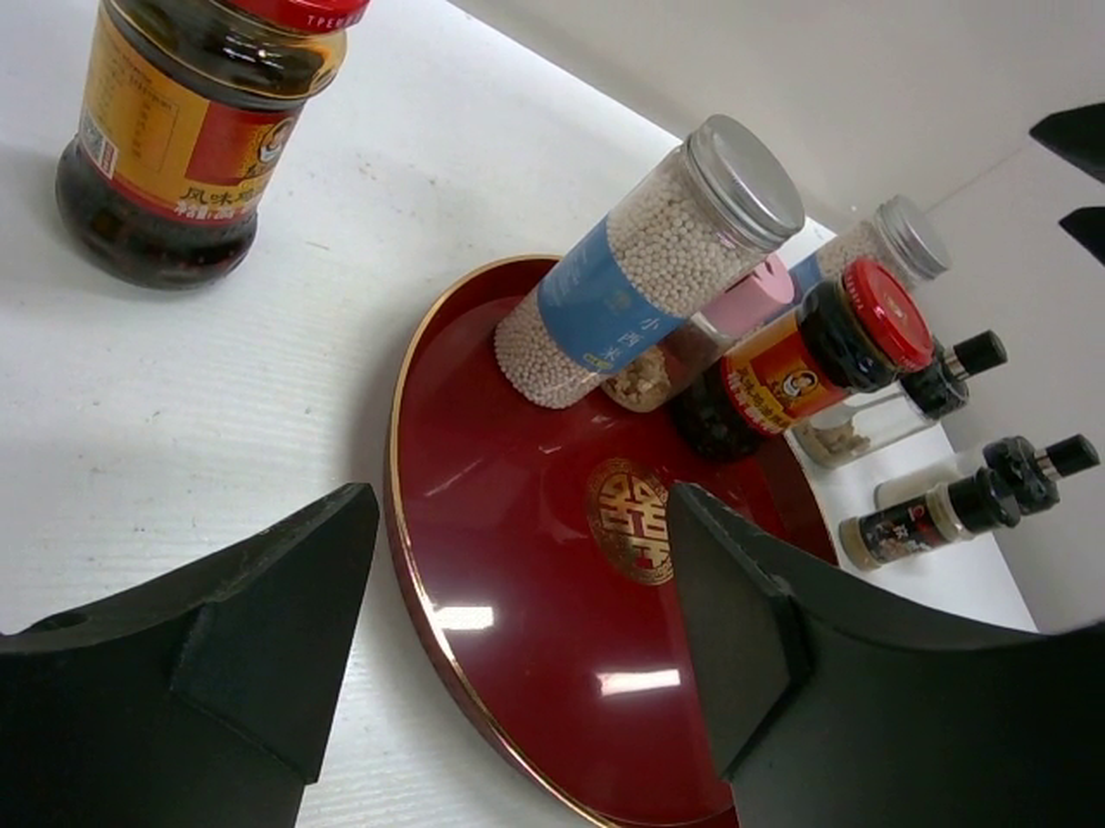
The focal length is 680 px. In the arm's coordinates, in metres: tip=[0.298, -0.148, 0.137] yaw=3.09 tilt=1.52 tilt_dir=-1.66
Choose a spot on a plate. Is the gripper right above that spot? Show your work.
Plate: at (527, 530)
Going straight down, the gripper lands at: (309, 642)
Offset right in the picture: about 0.088 m
Offset up in the picture: about 0.068 m
Picture right, in the arm's axes = (cos(yaw), sin(yaw)) = (cos(3.09), sin(3.09)) = (-0.999, 0.052)
Picture up, in the arm's axes = (-sin(yaw), cos(yaw)) = (-0.052, -0.999)
Move = offset right * picture right + offset up * picture up = 0.088 * (-0.999, 0.052) + 0.068 * (-0.052, -0.999) = (-0.091, -0.063) m
Target = tip + move = (0.298, -0.148) + (-0.091, -0.063) = (0.207, -0.211) m
Distance to move = sqrt((-0.091)^2 + (-0.063)^2) = 0.111 m
Lined up (within 0.02 m)? 0.111 >= 0.02, so no
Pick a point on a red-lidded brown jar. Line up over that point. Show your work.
Red-lidded brown jar: at (857, 332)
Going straight down, the gripper lands at: (309, 642)
Offset right in the picture: about 0.198 m
Offset up in the picture: about 0.157 m
Picture right, in the arm's axes = (cos(yaw), sin(yaw)) = (cos(3.09), sin(3.09)) = (-0.999, 0.052)
Picture up, in the arm's axes = (-sin(yaw), cos(yaw)) = (-0.052, -0.999)
Move = offset right * picture right + offset up * picture up = 0.198 * (-0.999, 0.052) + 0.157 * (-0.052, -0.999) = (-0.206, -0.147) m
Target = tip + move = (0.298, -0.148) + (-0.206, -0.147) = (0.092, -0.295) m
Distance to move = sqrt((-0.206)^2 + (-0.147)^2) = 0.253 m
Lined up already (within 0.02 m)? 0.253 >= 0.02, so no
